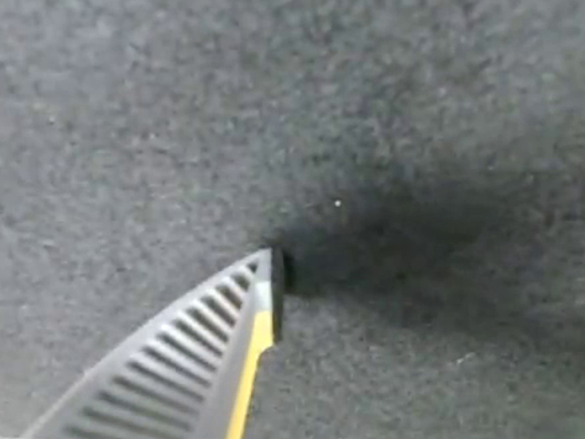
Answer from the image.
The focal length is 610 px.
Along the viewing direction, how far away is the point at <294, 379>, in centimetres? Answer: 14 centimetres.
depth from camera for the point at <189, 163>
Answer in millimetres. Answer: 102 millimetres.
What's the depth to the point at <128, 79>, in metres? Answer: 0.09 metres.
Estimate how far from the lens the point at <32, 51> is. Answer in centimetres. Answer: 9 centimetres.
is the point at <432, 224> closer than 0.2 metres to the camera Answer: Yes.
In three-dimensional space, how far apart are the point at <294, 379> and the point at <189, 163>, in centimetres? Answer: 6 centimetres.
